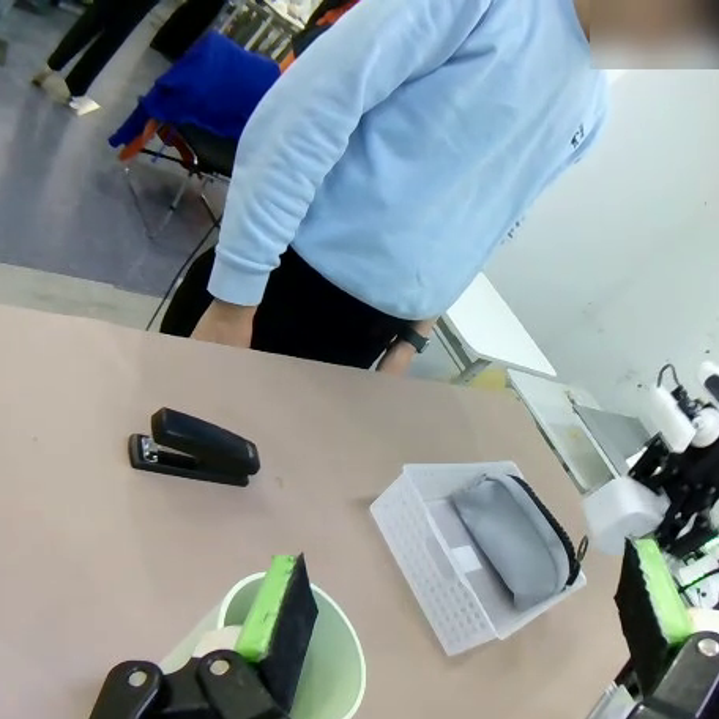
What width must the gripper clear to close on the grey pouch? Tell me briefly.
My estimate is 10.8 cm.
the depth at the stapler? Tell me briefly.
About 45.5 cm.
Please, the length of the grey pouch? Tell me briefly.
18.4 cm end to end.
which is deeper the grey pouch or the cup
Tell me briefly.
The grey pouch is more distant.
